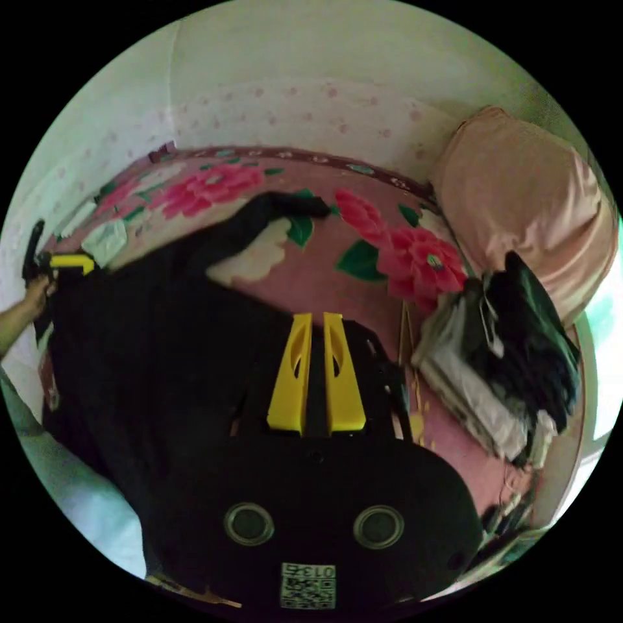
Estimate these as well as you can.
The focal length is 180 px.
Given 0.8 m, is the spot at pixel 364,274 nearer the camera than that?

Yep

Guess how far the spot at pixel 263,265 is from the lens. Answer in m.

0.418 m

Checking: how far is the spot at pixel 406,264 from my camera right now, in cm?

50.6 cm

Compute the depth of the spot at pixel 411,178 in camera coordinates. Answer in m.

1.020 m

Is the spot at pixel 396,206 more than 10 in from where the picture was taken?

Yep

